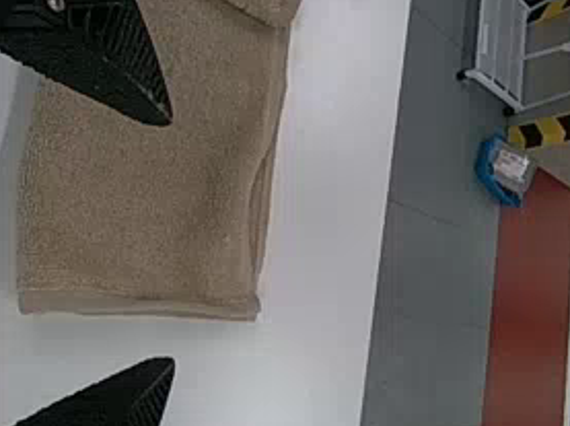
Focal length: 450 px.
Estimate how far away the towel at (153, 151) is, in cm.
30.5
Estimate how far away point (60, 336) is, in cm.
27.6
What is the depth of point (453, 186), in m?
1.880
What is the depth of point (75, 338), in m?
0.282
